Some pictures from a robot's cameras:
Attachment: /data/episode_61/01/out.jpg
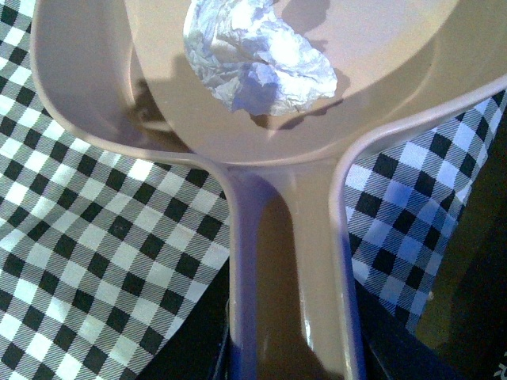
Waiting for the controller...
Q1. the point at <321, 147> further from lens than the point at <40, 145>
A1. nope

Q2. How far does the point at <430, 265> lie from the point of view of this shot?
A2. 157mm

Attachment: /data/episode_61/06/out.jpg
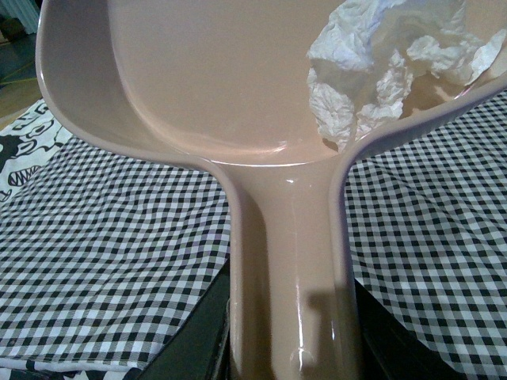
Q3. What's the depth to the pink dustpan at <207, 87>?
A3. 172mm

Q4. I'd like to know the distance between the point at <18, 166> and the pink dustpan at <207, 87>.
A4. 900mm

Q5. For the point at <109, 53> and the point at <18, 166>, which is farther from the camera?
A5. the point at <18, 166>

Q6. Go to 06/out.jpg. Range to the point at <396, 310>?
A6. 409mm

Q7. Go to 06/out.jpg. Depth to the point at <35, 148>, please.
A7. 892mm

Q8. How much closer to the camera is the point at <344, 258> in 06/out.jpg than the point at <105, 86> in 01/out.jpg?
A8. 88mm

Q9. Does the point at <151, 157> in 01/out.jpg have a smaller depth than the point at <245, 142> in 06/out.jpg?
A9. yep

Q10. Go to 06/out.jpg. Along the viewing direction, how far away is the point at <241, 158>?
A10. 155mm

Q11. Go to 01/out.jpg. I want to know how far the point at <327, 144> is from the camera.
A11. 144mm

